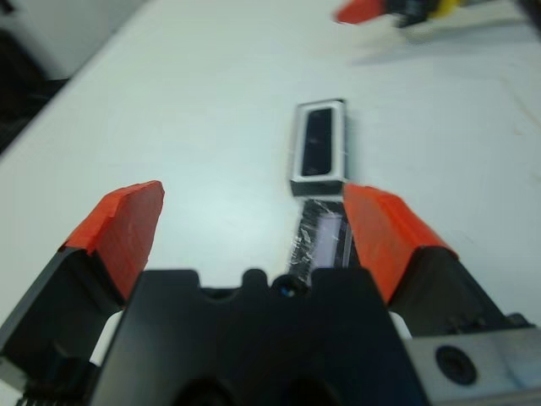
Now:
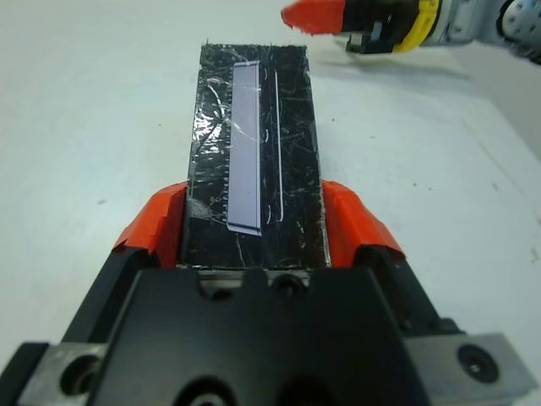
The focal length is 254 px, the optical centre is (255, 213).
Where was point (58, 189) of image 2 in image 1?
[223, 181]
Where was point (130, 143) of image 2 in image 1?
[249, 151]
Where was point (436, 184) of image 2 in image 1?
[464, 135]
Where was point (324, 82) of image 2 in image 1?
[375, 69]
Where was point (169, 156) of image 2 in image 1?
[270, 154]
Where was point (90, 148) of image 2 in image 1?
[231, 158]
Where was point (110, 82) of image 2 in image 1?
[232, 116]
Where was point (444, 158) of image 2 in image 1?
[479, 111]
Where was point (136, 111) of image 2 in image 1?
[249, 131]
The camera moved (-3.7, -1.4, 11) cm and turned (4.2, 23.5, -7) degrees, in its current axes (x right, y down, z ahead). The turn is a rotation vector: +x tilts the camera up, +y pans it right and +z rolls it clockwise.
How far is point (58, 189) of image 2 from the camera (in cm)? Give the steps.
In image 1: (223, 181)
Lens distortion: small
With the camera's turn undone = (223, 181) rotated by (-4.2, -23.5, 7) degrees = (109, 185)
Shift in x = 109 - 58 = 51 px
Pixels from centre = 109 - 255 = -146 px
Depth = (focal length × move right - pixels from centre × move ahead) / shift = (254 × (-3.7) - (-146) × 11) / 51 = (-939.8 - (-1606)) / 51 = 666.2 / 51 = 13.1 cm
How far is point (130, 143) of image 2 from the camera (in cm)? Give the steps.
In image 1: (249, 151)
Lens distortion: small
With the camera's turn undone = (249, 151) rotated by (-4.2, -23.5, 7) degrees = (146, 159)
Shift in x = 146 - 130 = 16 px
Pixels from centre = 146 - 255 = -109 px
Depth = (focal length × move right - pixels from centre × move ahead) / shift = (254 × (-3.7) - (-109) × 11) / 16 = (-939.8 - (-1199)) / 16 = 259.2 / 16 = 16.2 cm
